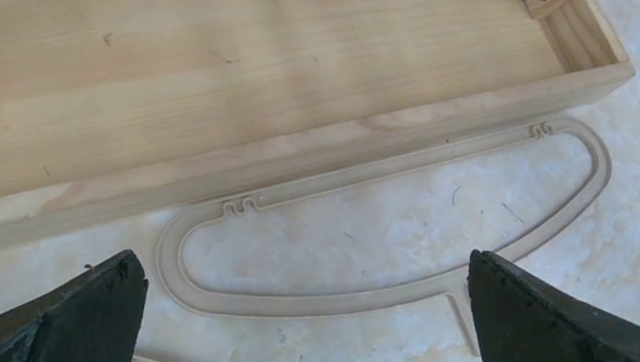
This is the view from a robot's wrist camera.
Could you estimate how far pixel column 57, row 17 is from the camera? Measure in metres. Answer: It's roughly 0.404m from the lens.
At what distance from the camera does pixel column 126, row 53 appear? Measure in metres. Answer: Close to 0.410m.
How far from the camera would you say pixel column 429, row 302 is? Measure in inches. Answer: I'd say 16.6in.
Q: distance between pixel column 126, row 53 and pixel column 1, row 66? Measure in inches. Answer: Looks like 3.3in.
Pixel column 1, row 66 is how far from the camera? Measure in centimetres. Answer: Estimated at 37.8cm.
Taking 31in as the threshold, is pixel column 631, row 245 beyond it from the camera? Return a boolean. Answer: False
